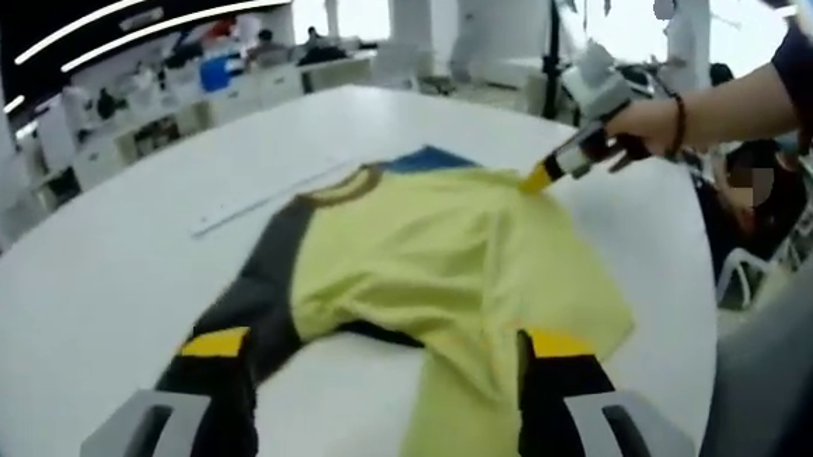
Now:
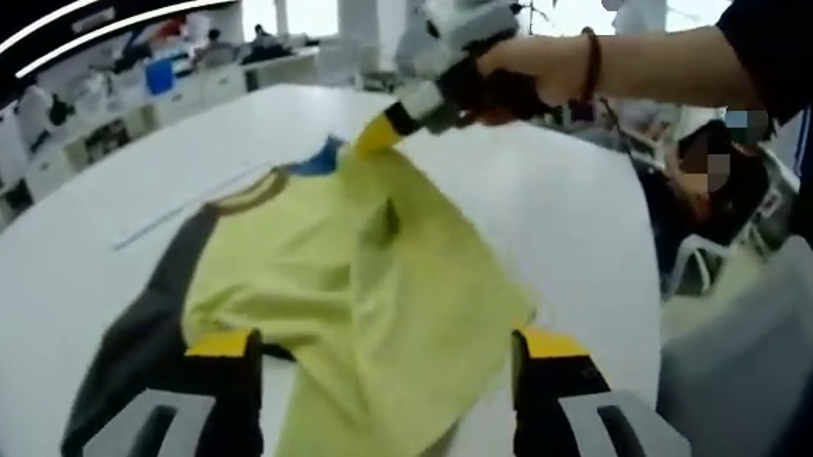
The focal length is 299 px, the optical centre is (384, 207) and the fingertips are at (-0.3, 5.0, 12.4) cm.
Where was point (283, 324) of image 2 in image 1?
[411, 311]
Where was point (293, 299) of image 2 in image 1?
[423, 286]
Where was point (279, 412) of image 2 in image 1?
[407, 394]
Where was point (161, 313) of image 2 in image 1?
[262, 302]
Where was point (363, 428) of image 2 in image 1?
[496, 404]
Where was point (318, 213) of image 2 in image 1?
[422, 208]
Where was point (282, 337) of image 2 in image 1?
[409, 323]
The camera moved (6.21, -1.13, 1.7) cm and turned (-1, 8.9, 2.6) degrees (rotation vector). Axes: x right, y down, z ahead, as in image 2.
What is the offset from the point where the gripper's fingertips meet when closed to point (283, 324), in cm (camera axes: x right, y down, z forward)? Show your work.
Match in image 1: (411, 311)
Lens distortion: too large to triangulate
Depth by eye ≈ 18.9 cm
Right of the camera ≈ -7.0 cm
Down from the camera ≈ 8.2 cm
Offset = (right, down, depth) - fingertips = (-7.0, 8.2, 18.9) - (-0.3, 5.0, 12.4) = (-6.7, 3.2, 6.5) cm
Would the fingertips close on that exact spot? no
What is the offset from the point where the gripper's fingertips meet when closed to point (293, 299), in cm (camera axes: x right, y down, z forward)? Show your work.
Match in image 1: (423, 286)
Lens distortion: too large to triangulate
Depth by eye ≈ 19.7 cm
Right of the camera ≈ -6.4 cm
Down from the camera ≈ 6.5 cm
Offset = (right, down, depth) - fingertips = (-6.4, 6.5, 19.7) - (-0.3, 5.0, 12.4) = (-6.1, 1.5, 7.3) cm
Would the fingertips close on that exact spot? no
